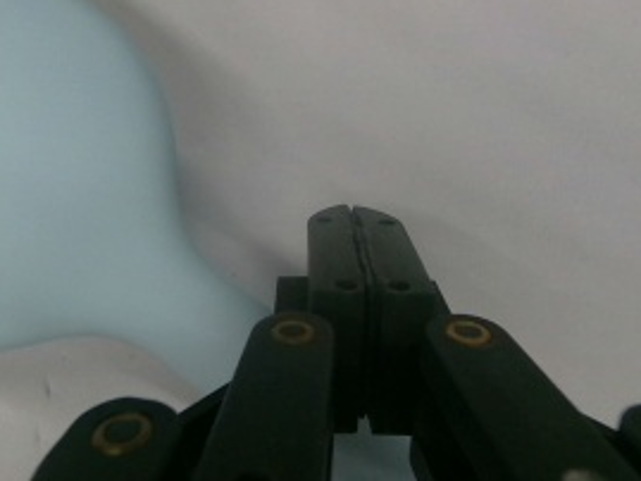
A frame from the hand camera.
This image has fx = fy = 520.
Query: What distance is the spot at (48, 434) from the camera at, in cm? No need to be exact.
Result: I'd estimate 12 centimeters.
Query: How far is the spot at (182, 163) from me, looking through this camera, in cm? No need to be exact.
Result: I'd say 13 centimeters.
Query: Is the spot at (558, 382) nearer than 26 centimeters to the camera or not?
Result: yes
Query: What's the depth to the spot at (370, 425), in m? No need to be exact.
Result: It's about 0.08 meters away.
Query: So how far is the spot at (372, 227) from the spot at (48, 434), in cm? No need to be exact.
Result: The distance is about 9 centimeters.
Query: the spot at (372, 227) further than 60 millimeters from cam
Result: yes
